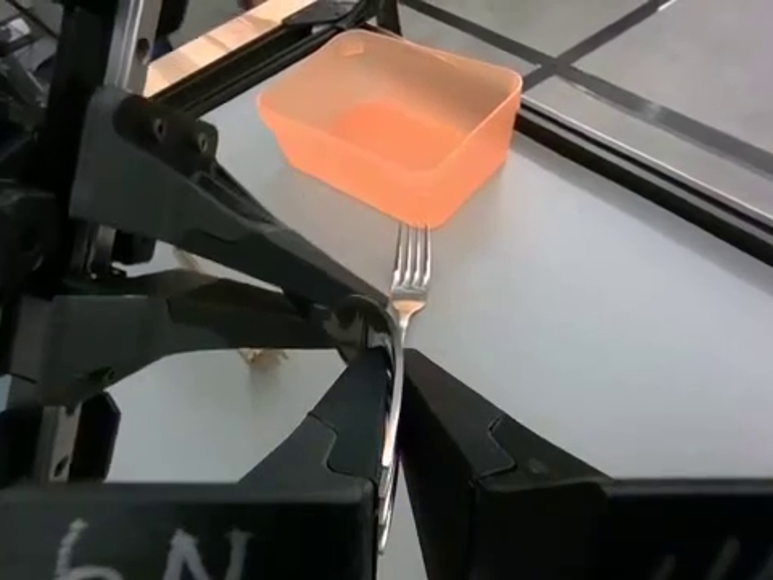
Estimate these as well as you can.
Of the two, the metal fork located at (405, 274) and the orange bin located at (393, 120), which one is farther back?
the orange bin
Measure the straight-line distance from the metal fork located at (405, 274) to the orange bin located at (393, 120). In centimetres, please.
about 18.2 cm
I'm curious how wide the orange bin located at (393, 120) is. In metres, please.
about 0.205 m
